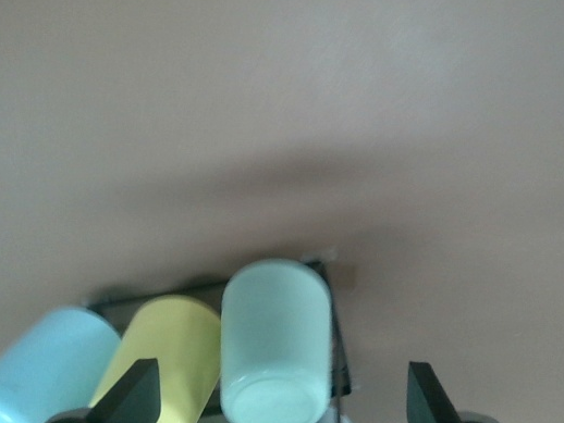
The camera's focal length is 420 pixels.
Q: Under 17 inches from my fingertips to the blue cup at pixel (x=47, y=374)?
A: yes
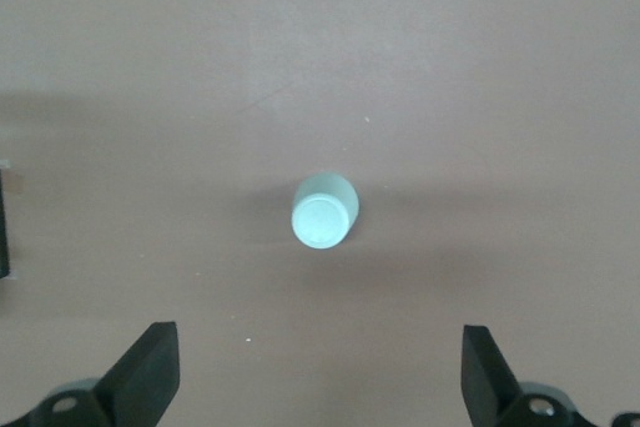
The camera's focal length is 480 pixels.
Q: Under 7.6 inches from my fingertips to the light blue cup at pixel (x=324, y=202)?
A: no
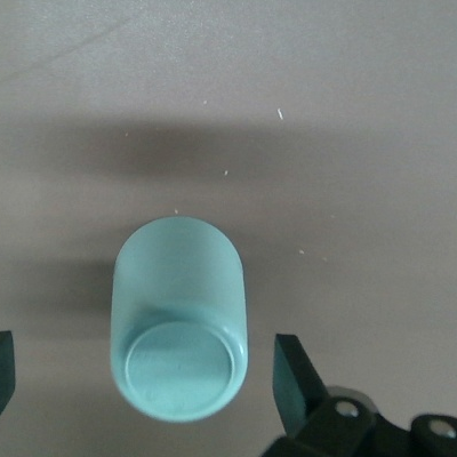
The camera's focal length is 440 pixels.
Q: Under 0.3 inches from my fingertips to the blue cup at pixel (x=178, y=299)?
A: no
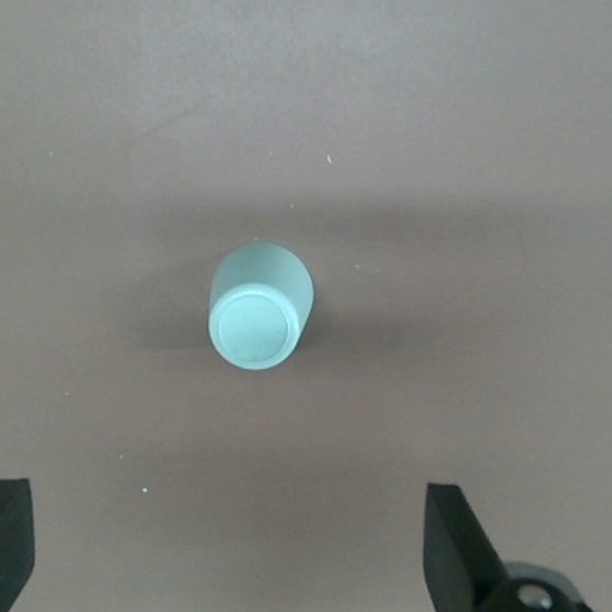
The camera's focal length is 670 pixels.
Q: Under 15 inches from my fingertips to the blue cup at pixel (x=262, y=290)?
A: yes
